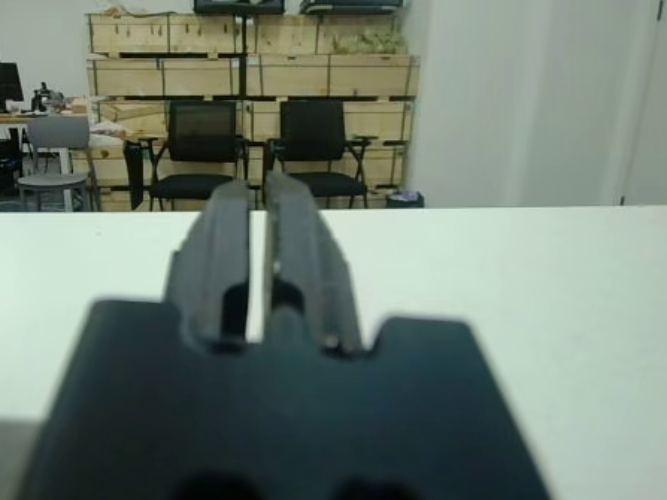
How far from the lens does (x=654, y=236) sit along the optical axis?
638mm

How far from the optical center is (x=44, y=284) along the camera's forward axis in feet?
1.279

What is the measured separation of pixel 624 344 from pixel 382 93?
3269 mm

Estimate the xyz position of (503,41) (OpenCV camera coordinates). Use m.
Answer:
(1.105, -1.379, 3.060)

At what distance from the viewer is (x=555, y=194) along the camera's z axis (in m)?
3.441

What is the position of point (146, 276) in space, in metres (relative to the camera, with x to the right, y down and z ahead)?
(-0.187, 0.028, 0.422)

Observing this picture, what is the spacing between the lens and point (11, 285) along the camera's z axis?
1.250 feet

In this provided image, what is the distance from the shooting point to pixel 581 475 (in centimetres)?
24.5

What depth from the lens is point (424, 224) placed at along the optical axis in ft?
2.098

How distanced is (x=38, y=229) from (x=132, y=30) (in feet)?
8.975

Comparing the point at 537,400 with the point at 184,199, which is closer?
the point at 537,400

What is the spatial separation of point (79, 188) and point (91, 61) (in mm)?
944

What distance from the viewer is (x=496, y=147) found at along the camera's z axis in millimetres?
3320

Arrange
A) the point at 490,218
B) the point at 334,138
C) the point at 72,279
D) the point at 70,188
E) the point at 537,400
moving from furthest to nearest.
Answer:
the point at 334,138 > the point at 70,188 > the point at 490,218 > the point at 72,279 > the point at 537,400

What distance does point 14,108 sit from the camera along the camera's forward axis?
2987 millimetres

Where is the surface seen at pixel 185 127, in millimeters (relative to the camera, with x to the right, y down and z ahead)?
(-894, -749, 2551)

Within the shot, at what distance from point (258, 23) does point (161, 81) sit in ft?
2.634

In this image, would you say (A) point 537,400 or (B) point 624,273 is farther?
(B) point 624,273

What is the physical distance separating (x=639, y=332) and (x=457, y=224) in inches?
10.99

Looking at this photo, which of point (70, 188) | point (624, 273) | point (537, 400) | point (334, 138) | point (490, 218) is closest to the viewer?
point (537, 400)

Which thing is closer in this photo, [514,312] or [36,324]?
[36,324]

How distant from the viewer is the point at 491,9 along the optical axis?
298.5 centimetres

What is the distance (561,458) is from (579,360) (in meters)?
0.114
